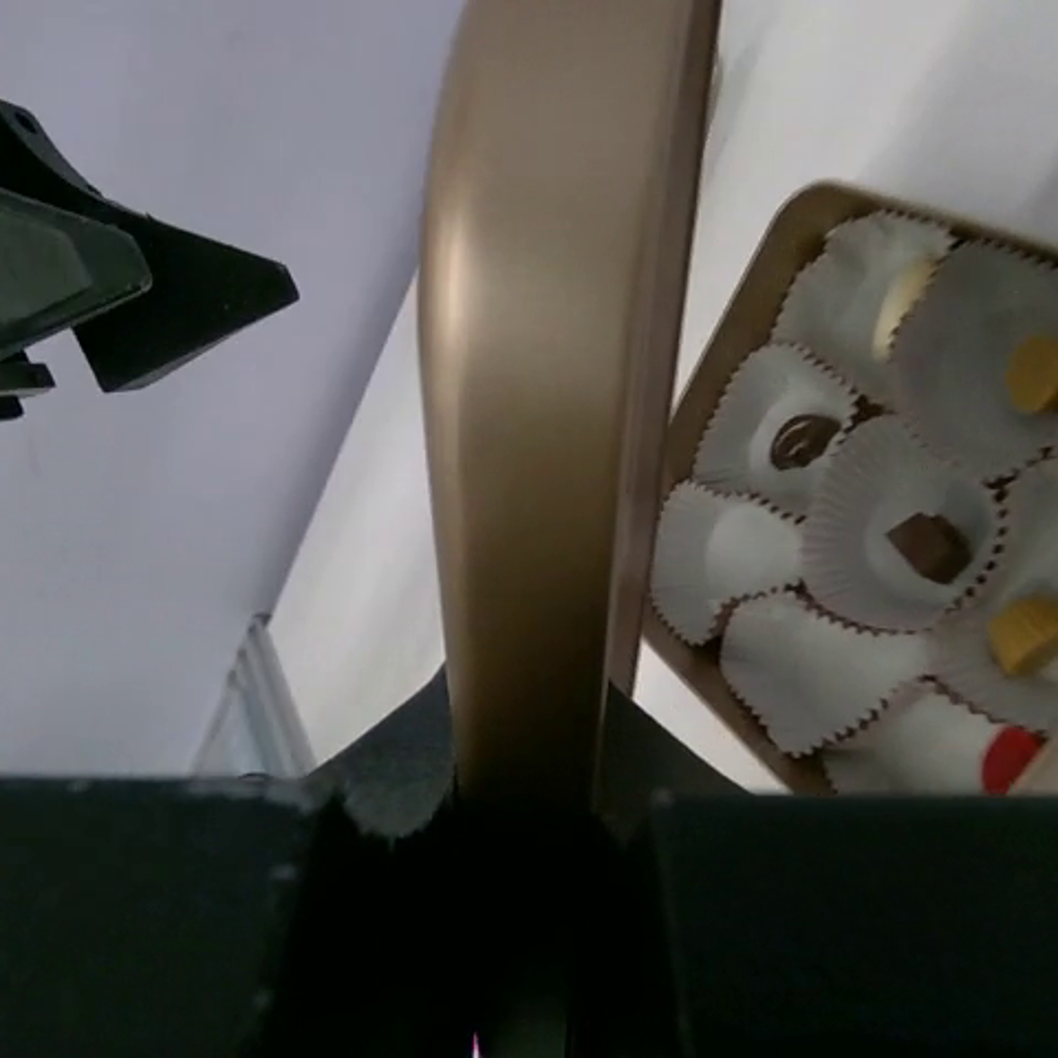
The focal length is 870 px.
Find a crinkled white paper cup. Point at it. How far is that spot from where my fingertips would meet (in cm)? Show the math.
Where the fingertips would meet: at (524, 632), depth ≈ 14.9 cm
Crinkled white paper cup: at (990, 298), depth ≈ 28.9 cm
Forward = object depth − fingertip depth = 28.9 − 14.9 = 14.0 cm
Right of the fingertips ≈ 15.4 cm
Down from the fingertips ≈ -9.5 cm
Straight-line distance = √(forward² + right² + down²) = √(14.0² + 15.4² + (-9.5)²) = 22.9 cm
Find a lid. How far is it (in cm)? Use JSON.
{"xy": [569, 126], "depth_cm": 5.0}
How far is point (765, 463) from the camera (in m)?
0.355
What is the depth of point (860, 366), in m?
0.319
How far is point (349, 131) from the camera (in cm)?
61.5
